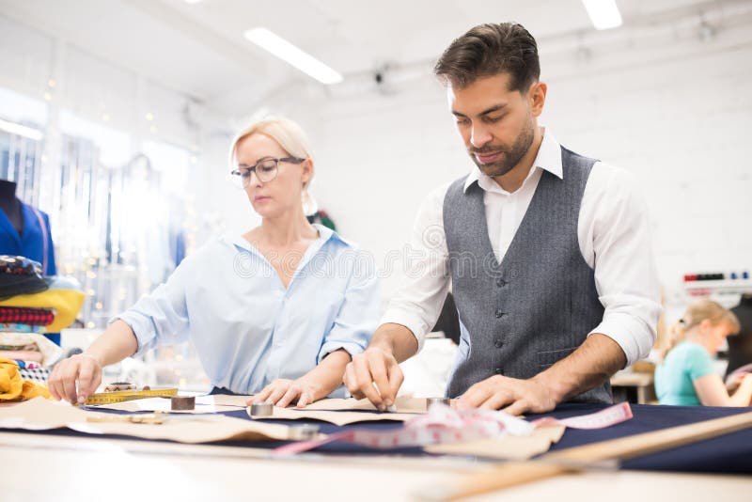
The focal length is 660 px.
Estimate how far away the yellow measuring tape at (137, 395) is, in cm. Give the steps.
Edge pixels: (87, 400), (177, 390)
Physical size: about 19.2 cm
Size in pixels = sqrt((177 - 87)^2 + (400 - 390)^2) = 91 px
Depth = focal length * physical size / size in pixels = 660 * 19.2 / 91 = 139.3 cm
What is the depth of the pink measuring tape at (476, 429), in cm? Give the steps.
Edge pixels: (280, 447), (633, 414)
Physical size: about 39.3 cm
Size in pixels = sqrt((633 - 280)^2 + (447 - 414)^2) = 355 px
Depth = focal length * physical size / size in pixels = 660 * 39.3 / 355 = 73.1 cm
